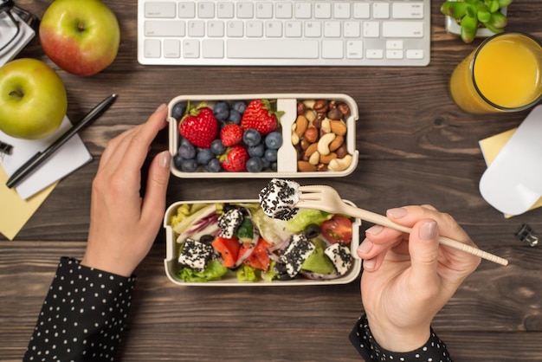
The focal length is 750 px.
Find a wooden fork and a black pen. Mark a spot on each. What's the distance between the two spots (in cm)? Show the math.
Wooden fork: at (338, 206), depth: about 58.5 cm
Black pen: at (57, 143), depth: about 72.4 cm
Gap across the image: about 26.6 cm
Depth gap = 72.4 - 58.5 = 13.9 cm
Distance = sqrt(gap across the image^2 + depth gap^2) = sqrt(26.6^2 + 13.9^2) = 30.0 cm
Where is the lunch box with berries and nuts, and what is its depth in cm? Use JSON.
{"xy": [263, 135], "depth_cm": 70.8}
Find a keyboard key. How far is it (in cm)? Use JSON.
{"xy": [273, 49], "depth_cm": 71.8}
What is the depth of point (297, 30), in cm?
71.5
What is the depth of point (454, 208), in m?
0.735
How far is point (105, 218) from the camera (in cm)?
71.2
